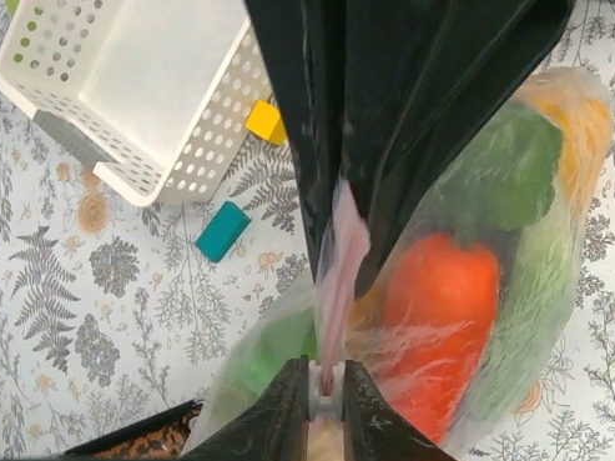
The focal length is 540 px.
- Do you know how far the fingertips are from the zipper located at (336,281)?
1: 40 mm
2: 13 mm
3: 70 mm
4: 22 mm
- 1: 40 mm
